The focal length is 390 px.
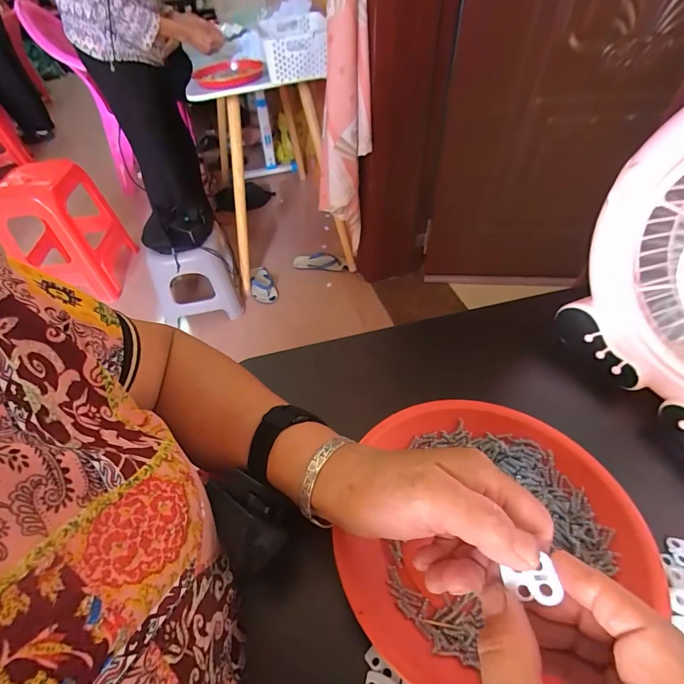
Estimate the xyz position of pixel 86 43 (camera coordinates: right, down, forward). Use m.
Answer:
(-0.739, -0.858, 1.064)

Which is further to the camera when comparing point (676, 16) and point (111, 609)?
point (676, 16)

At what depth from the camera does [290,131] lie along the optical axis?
7.605 feet

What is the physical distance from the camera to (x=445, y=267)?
5.274 feet

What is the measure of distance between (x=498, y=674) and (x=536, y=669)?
1.5cm

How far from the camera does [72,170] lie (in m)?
1.48

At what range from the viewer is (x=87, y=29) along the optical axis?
1.05 m

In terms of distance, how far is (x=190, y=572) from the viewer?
204 millimetres

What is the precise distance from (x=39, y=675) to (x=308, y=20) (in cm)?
152.3

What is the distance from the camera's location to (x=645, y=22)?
3.281 ft

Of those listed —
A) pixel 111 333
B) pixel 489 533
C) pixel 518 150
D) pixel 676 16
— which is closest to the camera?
pixel 489 533

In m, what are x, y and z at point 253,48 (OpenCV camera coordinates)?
(-0.314, -1.016, 1.343)

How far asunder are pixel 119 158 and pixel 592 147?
7.170ft

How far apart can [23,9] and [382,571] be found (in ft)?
8.52

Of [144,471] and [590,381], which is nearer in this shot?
[144,471]

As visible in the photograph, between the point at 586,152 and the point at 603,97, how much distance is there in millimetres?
172

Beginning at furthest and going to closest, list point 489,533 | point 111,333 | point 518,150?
point 518,150
point 111,333
point 489,533

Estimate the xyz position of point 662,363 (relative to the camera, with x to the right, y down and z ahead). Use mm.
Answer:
(249, 18, 338)

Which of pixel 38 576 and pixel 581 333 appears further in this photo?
pixel 581 333

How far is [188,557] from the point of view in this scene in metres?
0.20

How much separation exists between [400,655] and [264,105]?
2.42 metres

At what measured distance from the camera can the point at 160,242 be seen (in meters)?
1.26

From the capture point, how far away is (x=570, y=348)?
1.284ft
